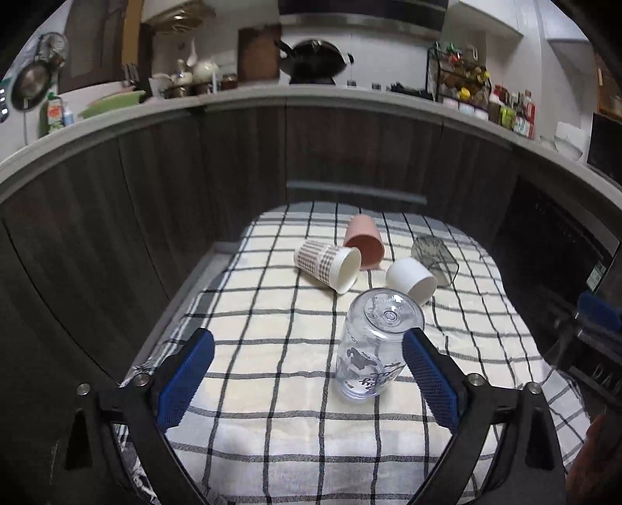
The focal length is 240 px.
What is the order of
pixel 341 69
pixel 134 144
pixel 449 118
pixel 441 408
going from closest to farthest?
1. pixel 441 408
2. pixel 134 144
3. pixel 449 118
4. pixel 341 69

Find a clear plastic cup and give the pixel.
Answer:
(371, 345)

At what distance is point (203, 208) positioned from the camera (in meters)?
1.013

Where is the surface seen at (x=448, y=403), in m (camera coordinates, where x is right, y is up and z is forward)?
(0.048, -0.048, 0.062)

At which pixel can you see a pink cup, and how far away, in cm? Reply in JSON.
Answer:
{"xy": [363, 241], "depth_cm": 39.3}

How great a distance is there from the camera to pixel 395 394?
23.6cm

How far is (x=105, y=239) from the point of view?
1.554ft

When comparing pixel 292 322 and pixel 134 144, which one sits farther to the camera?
pixel 134 144

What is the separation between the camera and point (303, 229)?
0.523 m

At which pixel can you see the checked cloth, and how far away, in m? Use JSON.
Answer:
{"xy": [272, 388], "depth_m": 0.243}

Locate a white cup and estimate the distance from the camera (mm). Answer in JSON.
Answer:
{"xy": [412, 279], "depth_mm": 315}

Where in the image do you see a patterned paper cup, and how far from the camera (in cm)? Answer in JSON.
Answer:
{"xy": [328, 264], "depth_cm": 34.6}

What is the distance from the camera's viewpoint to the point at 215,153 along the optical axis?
0.883m

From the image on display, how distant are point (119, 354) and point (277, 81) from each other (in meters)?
1.510

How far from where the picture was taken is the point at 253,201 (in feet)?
3.323

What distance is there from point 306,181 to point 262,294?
2.220ft

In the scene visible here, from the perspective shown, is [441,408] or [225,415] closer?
[441,408]

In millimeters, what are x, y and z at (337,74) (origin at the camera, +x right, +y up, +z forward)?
(133, 877, 840)

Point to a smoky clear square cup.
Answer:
(433, 256)

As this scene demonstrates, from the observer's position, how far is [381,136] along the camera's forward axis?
2.490ft

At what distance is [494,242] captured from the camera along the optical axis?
0.876 meters

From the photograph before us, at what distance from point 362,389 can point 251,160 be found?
92.1cm

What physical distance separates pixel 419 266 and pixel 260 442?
31.5cm
